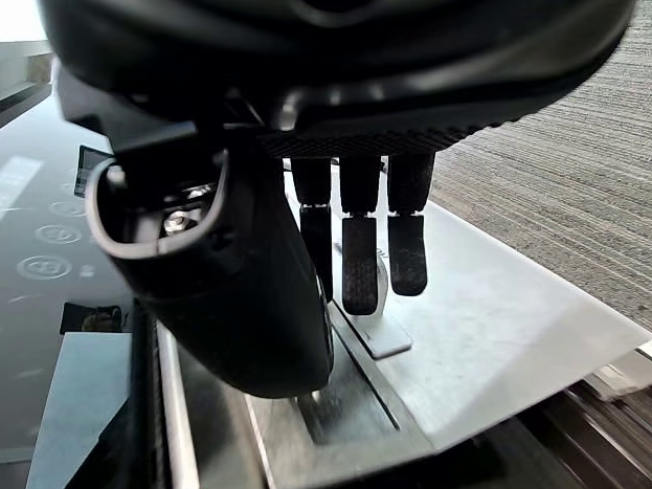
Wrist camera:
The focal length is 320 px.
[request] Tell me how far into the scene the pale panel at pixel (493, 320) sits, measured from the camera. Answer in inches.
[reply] 6.2
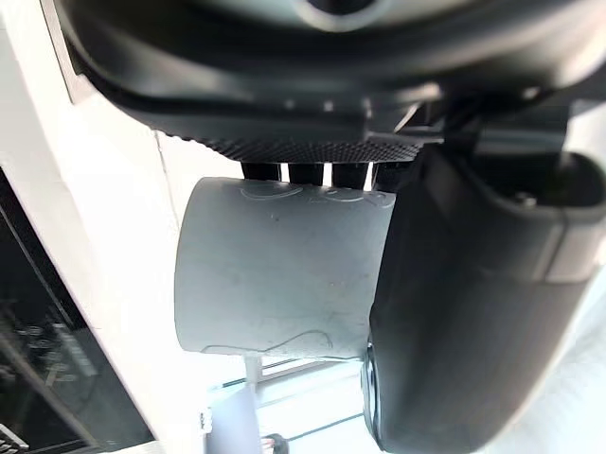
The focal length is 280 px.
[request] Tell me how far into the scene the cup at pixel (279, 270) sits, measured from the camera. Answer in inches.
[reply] 3.3
